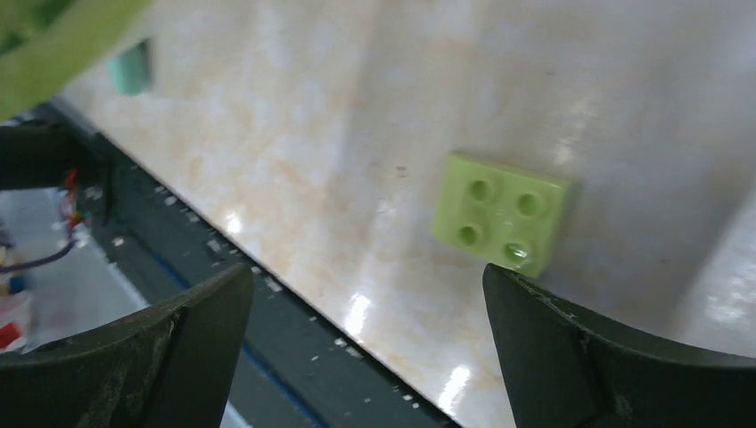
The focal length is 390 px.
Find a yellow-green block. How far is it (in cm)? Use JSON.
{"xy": [504, 215], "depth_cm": 13.2}
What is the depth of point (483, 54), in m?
0.141
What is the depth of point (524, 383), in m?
0.110
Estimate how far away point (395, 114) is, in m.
0.168
